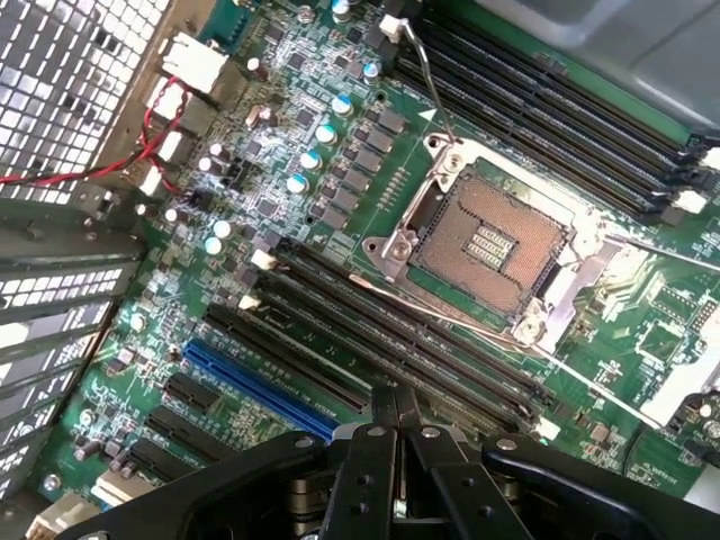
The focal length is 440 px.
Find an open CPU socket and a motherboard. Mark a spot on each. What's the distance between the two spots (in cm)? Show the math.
Open CPU socket: at (488, 237), depth ≈ 20.7 cm
Motherboard: at (281, 145), depth ≈ 21.2 cm
Difference across the image ≈ 10.7 cm
Depth difference = 21.2 - 20.7 = 0.5 cm
Straight-line distance = √(difference across the image² + depth difference²) = √(10.7² + 0.5²) = 10.7 cm
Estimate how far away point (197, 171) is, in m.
0.215
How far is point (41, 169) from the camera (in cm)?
16.0
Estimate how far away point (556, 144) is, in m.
0.200
